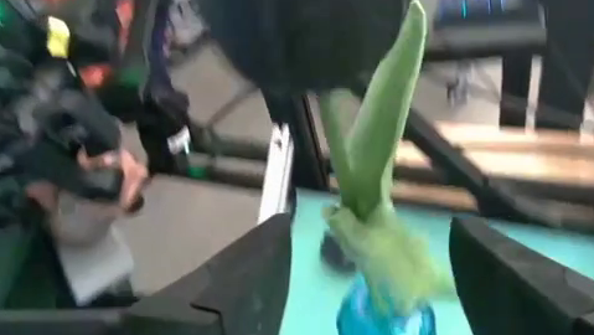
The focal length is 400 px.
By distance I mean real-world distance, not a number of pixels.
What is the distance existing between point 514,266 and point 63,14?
1.524ft

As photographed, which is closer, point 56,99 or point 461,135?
point 56,99

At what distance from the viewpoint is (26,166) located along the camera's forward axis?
34.7 cm

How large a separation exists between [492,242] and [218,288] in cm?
5.7

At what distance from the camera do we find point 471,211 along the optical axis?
14.55 inches

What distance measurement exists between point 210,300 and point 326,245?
0.355 m

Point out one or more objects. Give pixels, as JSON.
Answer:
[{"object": "green-leaved flower stem", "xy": [375, 151]}]

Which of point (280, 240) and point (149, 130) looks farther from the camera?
point (149, 130)

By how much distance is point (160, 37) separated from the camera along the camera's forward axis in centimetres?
54.4

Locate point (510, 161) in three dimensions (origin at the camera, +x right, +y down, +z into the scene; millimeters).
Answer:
(238, -6, 427)

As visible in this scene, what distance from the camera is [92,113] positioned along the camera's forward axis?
0.348m

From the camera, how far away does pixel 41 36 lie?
0.373 m

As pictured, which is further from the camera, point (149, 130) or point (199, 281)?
point (149, 130)

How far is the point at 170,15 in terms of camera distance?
576mm

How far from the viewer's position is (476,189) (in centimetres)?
34.6

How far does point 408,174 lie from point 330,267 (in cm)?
13.0

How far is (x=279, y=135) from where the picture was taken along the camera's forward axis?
413mm

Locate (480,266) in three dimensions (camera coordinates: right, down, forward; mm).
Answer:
(40, 21, 83)
